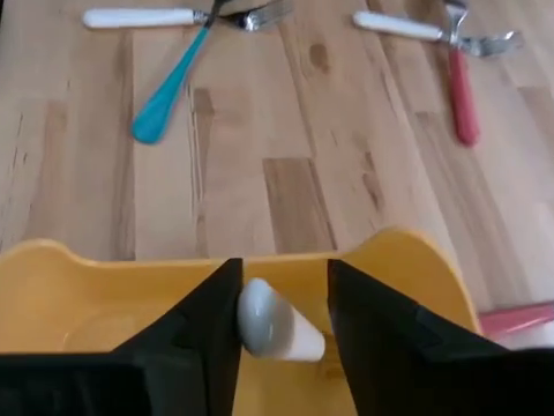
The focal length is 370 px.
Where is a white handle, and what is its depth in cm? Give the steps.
Pixel: (100, 17)
Endpoints: (82, 18), (193, 18)
Span in pixels = 193 - 82 = 111 px
Actual span ≈ 8.7 cm
Depth = focal length × actual span / span in pixels = 370 × 8.7 / 111 = 29.0 cm
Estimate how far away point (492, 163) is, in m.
0.31
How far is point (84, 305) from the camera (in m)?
0.20
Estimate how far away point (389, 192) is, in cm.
27.9
